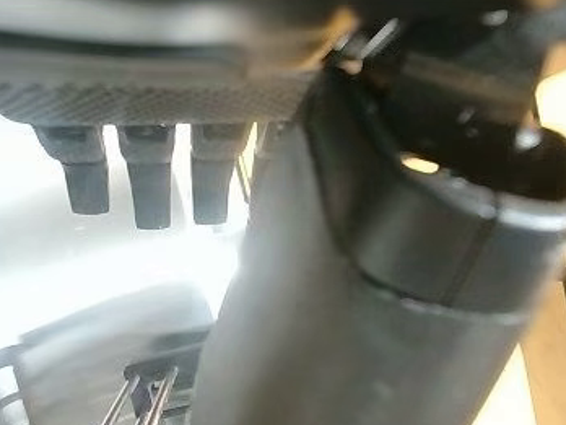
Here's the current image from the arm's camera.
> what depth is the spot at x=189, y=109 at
3.4 inches.
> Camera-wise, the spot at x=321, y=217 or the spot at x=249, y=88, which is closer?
The spot at x=321, y=217.
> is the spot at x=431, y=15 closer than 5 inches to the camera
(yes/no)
Yes.
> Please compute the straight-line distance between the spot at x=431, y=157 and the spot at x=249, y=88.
1.2 inches.
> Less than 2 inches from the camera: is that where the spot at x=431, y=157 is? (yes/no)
No.
